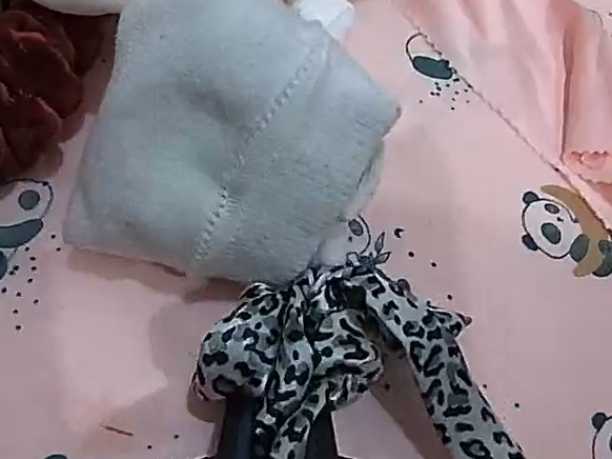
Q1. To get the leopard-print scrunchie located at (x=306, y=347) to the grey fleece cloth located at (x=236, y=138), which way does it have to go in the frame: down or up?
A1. Up

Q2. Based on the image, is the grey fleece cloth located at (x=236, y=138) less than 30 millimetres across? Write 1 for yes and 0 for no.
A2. 0

